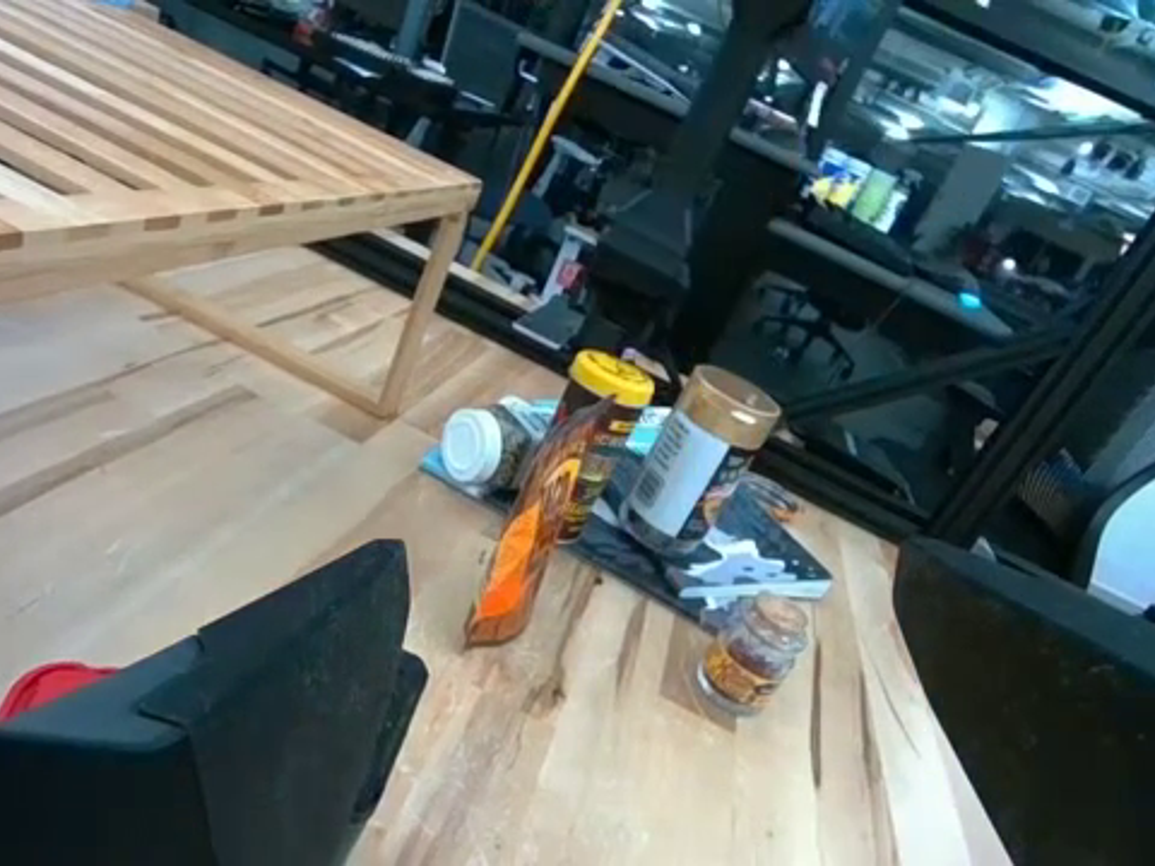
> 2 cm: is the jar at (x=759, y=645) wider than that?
Yes
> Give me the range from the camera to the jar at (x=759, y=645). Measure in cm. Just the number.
39.7
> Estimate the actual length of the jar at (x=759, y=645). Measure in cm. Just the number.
6.7
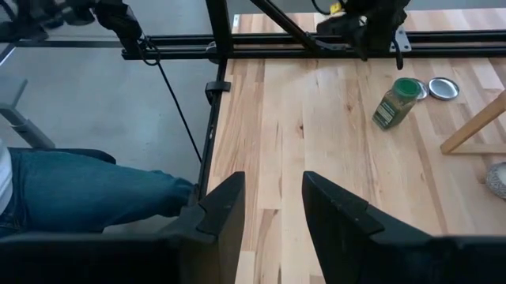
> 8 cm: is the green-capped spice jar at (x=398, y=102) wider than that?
No
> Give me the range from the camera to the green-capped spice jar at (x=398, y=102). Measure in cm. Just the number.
45.2
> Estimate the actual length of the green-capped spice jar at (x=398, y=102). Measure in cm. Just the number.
10.7
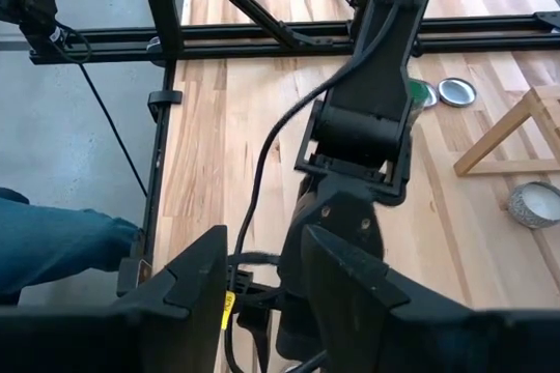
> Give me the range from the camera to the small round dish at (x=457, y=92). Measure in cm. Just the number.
57.1
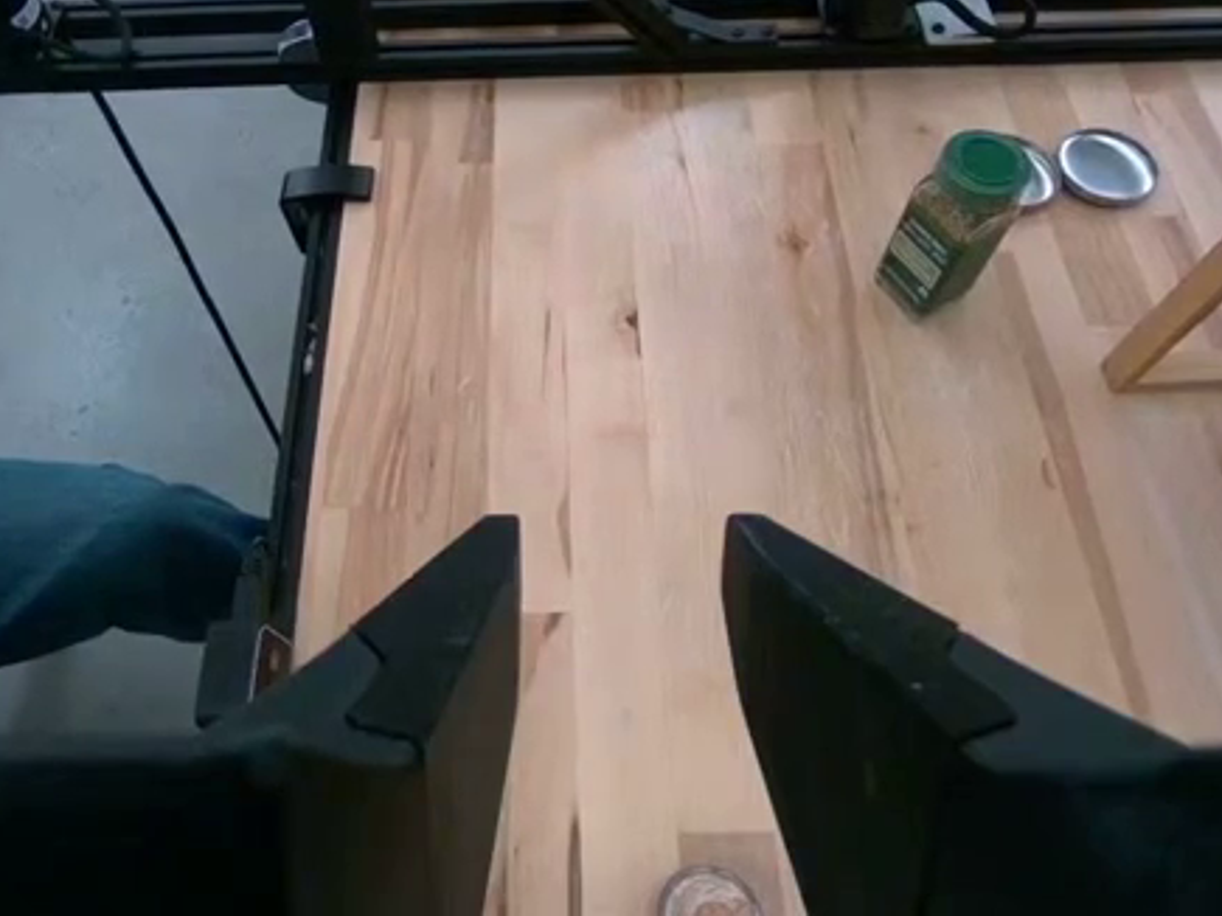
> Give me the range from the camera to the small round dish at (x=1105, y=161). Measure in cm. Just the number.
58.4
